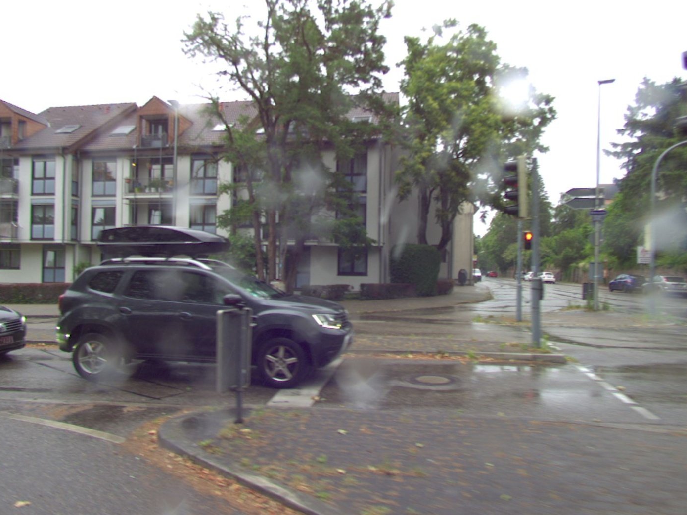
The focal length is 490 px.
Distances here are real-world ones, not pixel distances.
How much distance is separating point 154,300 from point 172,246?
870 mm

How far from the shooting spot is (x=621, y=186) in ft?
164

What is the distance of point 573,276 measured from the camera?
2730 inches

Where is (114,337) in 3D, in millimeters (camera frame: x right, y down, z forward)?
(-3140, 1072, 6573)

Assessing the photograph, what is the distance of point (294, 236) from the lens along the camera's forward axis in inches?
969

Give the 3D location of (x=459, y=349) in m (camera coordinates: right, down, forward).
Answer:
(2.02, 1.57, 8.78)

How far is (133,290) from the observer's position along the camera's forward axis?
6791 millimetres

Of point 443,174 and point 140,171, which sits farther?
point 140,171

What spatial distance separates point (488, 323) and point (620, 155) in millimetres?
40235

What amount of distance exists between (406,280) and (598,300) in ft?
29.7

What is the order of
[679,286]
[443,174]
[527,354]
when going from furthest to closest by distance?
[679,286] > [443,174] > [527,354]

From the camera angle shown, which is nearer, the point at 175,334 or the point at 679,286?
the point at 175,334

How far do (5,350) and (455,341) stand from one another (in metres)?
7.92

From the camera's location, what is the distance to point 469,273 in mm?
49958

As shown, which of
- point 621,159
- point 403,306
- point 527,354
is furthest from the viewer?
point 621,159

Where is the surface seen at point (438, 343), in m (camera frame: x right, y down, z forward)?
(1.85, 1.63, 9.69)

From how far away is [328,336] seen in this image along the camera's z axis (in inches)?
250

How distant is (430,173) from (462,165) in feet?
12.8

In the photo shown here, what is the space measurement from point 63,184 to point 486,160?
24426 mm

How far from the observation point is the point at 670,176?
36.7 meters

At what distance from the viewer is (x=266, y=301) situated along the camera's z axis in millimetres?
6359

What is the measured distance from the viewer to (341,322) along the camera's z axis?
21.3ft
